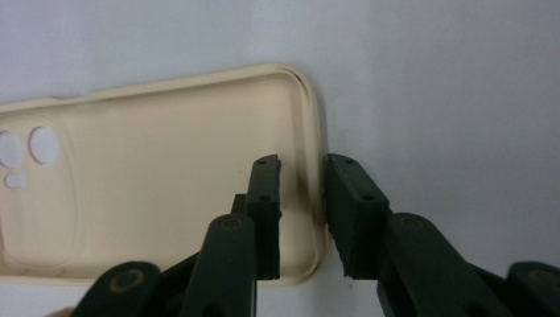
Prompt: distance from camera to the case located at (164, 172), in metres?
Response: It's about 0.12 metres away.

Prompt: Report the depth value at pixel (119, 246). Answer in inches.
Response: 5 inches from the camera.

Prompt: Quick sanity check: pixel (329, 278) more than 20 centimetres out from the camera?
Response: No.

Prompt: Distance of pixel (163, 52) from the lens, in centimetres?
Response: 12 centimetres.

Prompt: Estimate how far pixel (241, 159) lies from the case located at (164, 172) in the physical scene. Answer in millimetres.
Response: About 35 millimetres.

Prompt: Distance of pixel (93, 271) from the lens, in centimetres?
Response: The camera is 13 centimetres from pixel (93, 271).

